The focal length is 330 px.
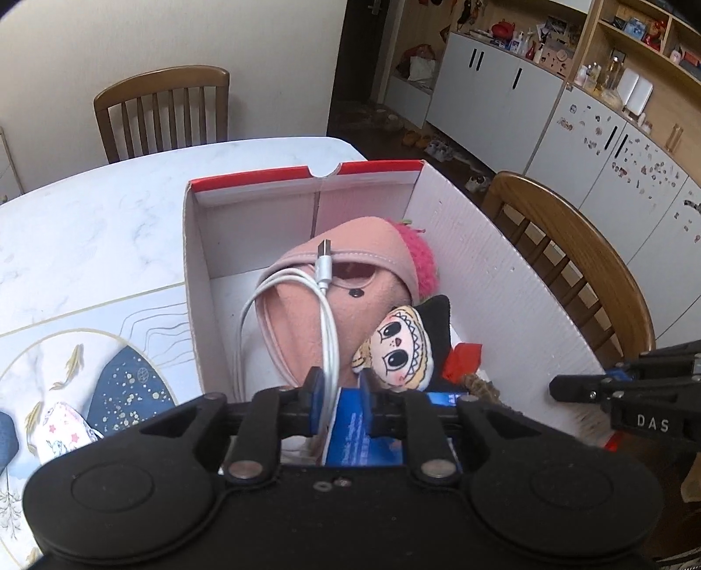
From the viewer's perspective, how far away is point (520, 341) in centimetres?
22.6

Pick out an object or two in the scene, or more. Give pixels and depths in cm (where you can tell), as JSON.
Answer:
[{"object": "cable", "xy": [326, 333]}, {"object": "pink hat", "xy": [306, 324], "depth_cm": 19.6}, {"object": "small cloth", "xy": [61, 431]}]

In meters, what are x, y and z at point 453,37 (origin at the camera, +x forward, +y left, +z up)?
(1.664, -0.753, 1.856)

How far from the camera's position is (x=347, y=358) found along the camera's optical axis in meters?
0.191

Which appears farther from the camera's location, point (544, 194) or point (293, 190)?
point (544, 194)

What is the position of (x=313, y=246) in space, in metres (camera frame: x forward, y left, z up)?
(0.218, 0.023, 0.035)

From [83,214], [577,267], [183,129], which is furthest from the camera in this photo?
[183,129]

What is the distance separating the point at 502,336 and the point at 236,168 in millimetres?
393

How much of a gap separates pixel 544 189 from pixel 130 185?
685mm

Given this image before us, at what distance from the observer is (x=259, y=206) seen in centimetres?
24.5

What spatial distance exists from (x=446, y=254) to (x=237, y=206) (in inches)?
7.30

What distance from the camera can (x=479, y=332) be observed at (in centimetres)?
26.7

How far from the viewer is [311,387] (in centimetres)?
11.4

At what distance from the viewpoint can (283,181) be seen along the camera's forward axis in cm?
23.7

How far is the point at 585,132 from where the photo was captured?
1.179m

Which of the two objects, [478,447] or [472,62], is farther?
[472,62]

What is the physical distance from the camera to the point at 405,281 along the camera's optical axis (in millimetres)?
209

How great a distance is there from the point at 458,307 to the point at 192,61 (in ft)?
3.685
